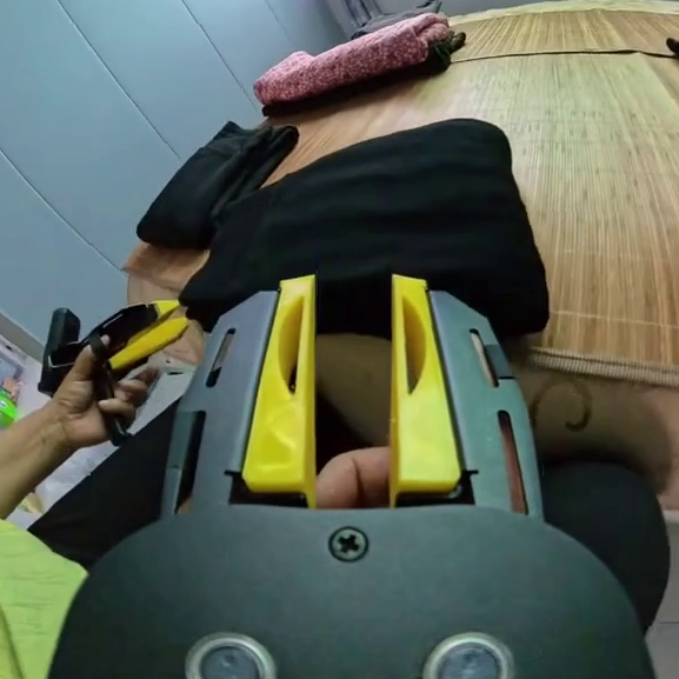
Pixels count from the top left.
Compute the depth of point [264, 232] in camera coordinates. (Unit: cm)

Roughly 30.8 cm from the viewpoint.

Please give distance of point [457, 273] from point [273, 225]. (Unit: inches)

~7.5 in

